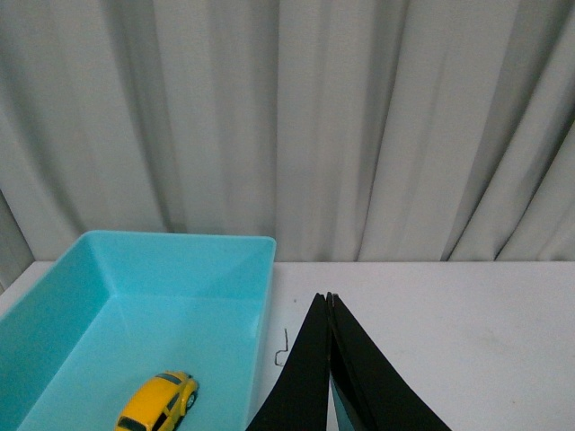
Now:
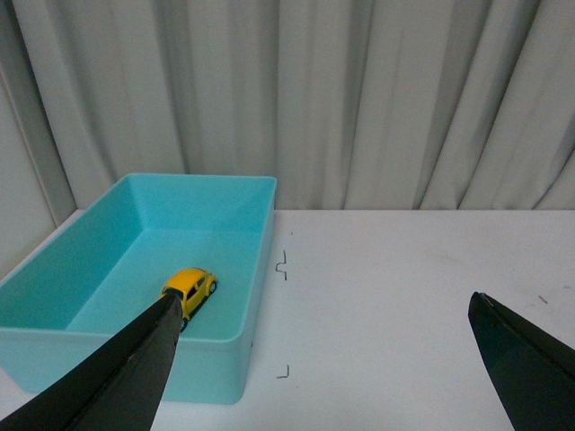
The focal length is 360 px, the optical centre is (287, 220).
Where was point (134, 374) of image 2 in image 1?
on the gripper
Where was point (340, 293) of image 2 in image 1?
hidden
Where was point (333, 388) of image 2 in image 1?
out of view
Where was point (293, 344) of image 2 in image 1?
hidden
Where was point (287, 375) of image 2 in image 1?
out of view
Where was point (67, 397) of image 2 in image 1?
on the gripper
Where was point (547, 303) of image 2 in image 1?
out of view
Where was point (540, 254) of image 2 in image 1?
out of view
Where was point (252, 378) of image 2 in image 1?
out of view
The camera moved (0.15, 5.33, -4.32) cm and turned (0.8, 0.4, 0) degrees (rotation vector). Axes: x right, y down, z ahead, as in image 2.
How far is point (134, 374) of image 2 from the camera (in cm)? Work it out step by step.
Same point in image 1: it moves with the camera, so can't triangulate
Depth: about 7.5 cm
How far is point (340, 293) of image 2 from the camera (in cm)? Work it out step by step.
Same point in image 1: hidden, so can't triangulate
Depth: about 47.5 cm
